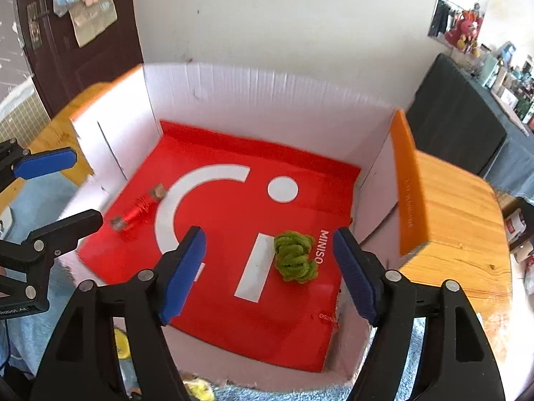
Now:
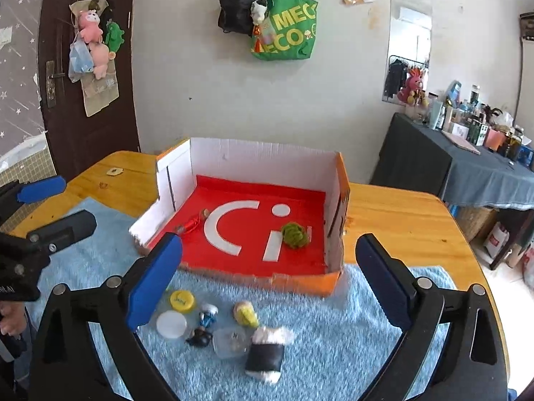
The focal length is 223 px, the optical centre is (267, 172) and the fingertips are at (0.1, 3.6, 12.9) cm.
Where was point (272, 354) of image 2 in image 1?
out of view
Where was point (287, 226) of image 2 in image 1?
[284, 241]
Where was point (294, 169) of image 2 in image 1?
[313, 121]
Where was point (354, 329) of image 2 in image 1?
out of view
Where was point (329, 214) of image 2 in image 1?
[364, 212]
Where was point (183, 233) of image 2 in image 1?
[123, 229]
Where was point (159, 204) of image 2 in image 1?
[94, 179]
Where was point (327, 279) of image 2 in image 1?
[322, 381]
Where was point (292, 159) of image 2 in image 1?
[311, 105]
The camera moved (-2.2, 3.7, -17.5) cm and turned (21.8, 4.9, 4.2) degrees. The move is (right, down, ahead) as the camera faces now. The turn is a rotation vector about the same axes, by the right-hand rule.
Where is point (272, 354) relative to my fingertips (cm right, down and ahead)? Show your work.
Match in image 1: out of view, so can't triangulate
Depth ≈ 15.9 cm
Right of the camera ≈ 0.5 cm
Down from the camera ≈ 17.3 cm
Offset = (right, down, depth) - fingertips = (0.5, 17.3, 15.9) - (0.1, 3.6, 12.9) = (0.4, 13.7, 3.0) cm
Between the fingers? no
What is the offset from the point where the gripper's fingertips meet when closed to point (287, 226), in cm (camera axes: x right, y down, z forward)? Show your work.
Match in image 1: (284, 241)
Lens distortion: small
With the camera's turn undone = (284, 241) rotated by (-21.8, -4.9, -4.2) degrees = (276, 351)
Disparity in y = 351 - 226 = 125 px
Pixels from centre = 351 - 172 = 179 px
Depth = (focal length * move down - pixels from centre * move ahead) / disparity = (223 * 3.7 - 179 * (-17.5)) / 125 = (825.1 - (-3132.5)) / 125 = 3957.6 / 125 = 31.7 cm
Right of the camera ≈ 2.9 cm
Down from the camera ≈ 7.9 cm
Offset = (right, down, depth) - fingertips = (2.9, 7.9, 31.7) - (0.1, 3.6, 12.9) = (2.8, 4.3, 18.8) cm
Between the fingers? no
